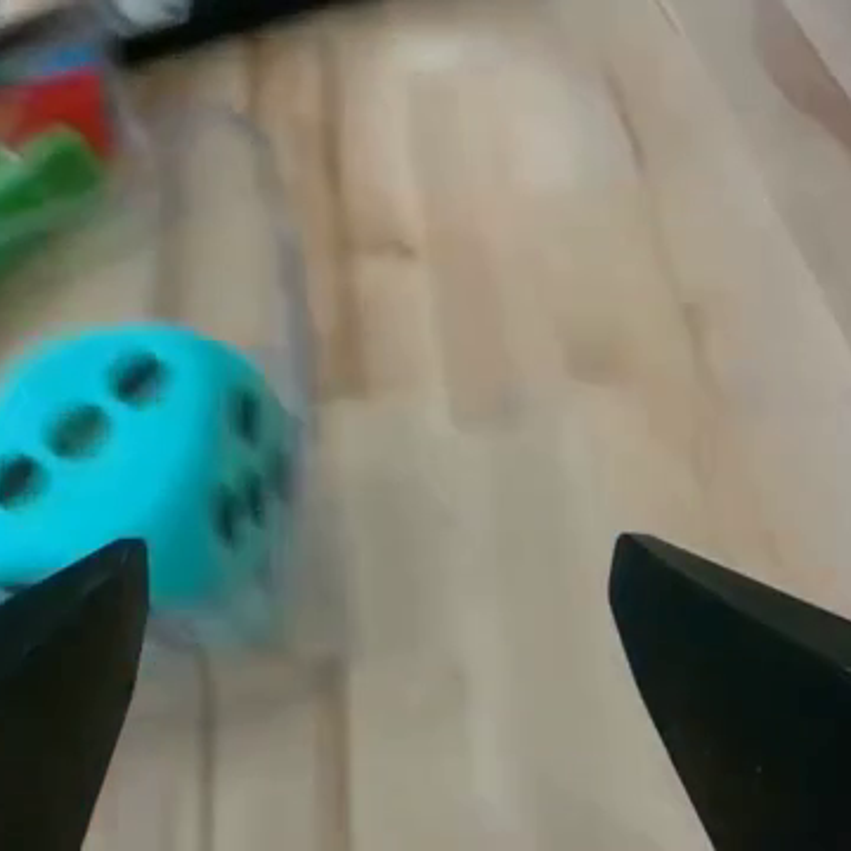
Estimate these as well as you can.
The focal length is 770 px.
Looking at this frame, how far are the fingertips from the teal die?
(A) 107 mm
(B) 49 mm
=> A
